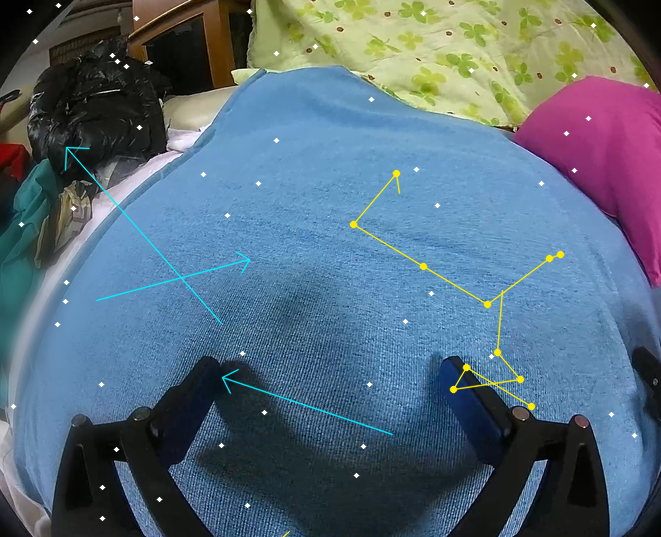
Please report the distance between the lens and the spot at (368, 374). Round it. Approximately 11 cm.
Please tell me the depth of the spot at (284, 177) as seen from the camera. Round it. Approximately 23 cm.
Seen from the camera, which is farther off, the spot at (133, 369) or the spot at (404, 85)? The spot at (404, 85).
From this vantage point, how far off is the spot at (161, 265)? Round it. Approximately 16 cm.
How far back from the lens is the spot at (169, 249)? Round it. Approximately 17 cm.
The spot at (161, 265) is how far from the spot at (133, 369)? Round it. Approximately 8 cm.
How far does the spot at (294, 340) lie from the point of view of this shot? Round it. Approximately 12 cm.
